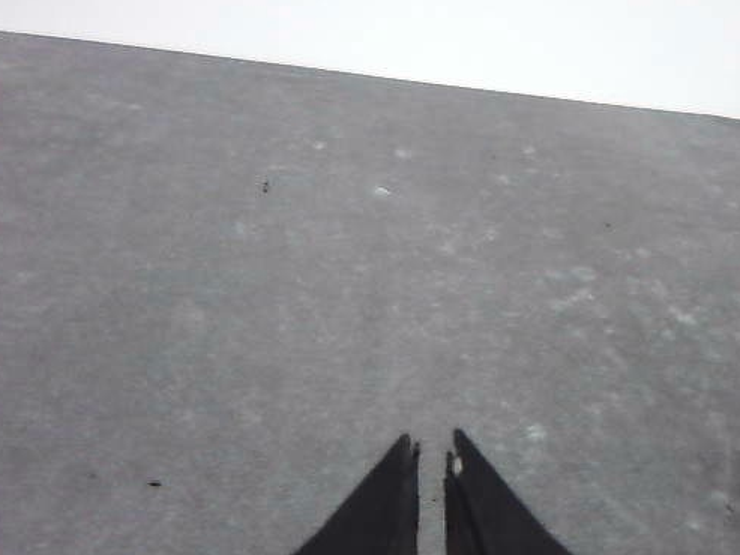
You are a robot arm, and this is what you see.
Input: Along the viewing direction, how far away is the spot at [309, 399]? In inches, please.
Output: The distance from the camera to the spot at [309, 399] is 11.7 in.
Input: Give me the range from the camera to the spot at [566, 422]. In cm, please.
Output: Relative to the camera, the spot at [566, 422] sits at a depth of 30.0 cm.
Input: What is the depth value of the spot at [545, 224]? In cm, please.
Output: The depth of the spot at [545, 224] is 46.6 cm.
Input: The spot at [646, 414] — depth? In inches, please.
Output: Along the camera's viewing axis, the spot at [646, 414] is 12.1 in out.
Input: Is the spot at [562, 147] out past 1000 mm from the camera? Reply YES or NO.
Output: NO
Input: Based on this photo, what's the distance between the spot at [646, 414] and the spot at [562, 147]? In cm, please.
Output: Going straight from the spot at [646, 414] to the spot at [562, 147] covers 34.4 cm.
